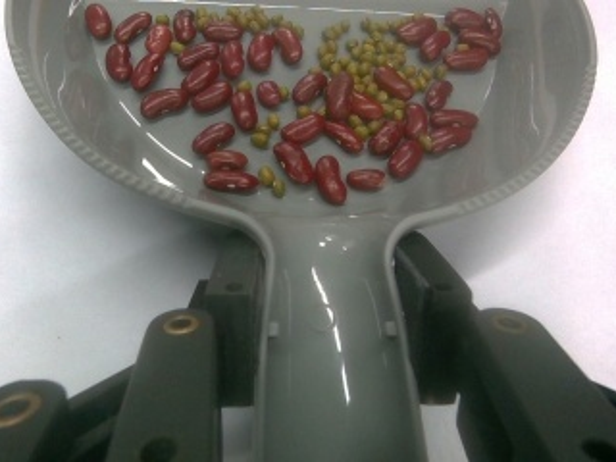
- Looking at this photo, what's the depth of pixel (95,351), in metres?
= 0.109
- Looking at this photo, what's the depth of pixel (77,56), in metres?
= 0.126
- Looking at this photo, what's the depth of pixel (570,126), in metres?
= 0.106
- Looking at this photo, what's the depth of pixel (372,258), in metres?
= 0.090
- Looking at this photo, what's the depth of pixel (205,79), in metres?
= 0.136
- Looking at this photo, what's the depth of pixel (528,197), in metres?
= 0.151
